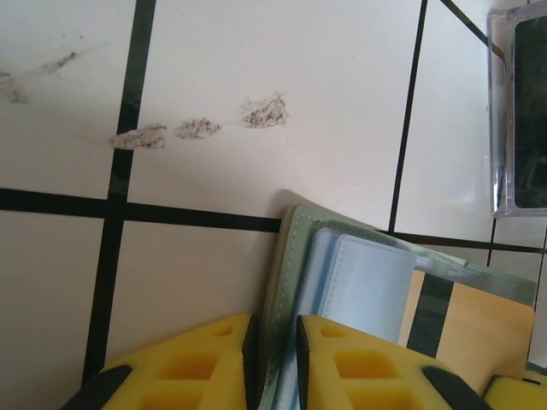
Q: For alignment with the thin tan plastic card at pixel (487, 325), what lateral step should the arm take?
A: 3.4 in right
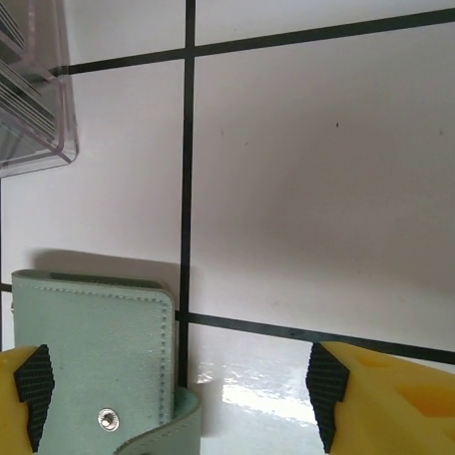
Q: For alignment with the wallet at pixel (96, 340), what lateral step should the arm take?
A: 1.2 in left
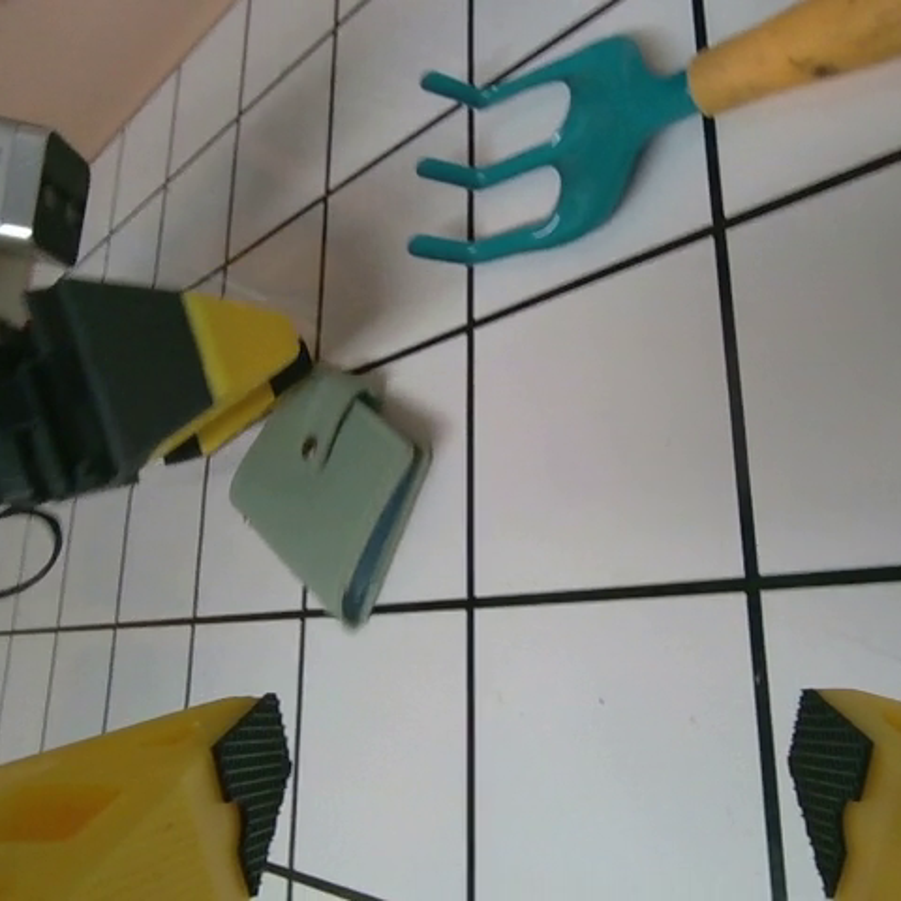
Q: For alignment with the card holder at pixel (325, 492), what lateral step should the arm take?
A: 3.1 in left
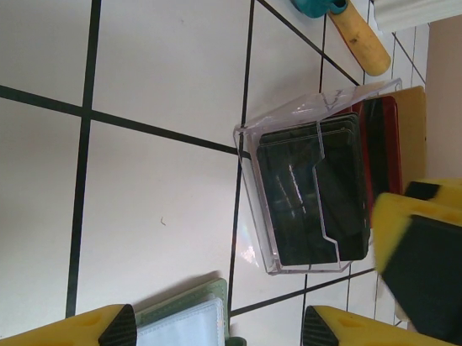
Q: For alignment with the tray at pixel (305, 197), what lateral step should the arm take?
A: 2.2 in right
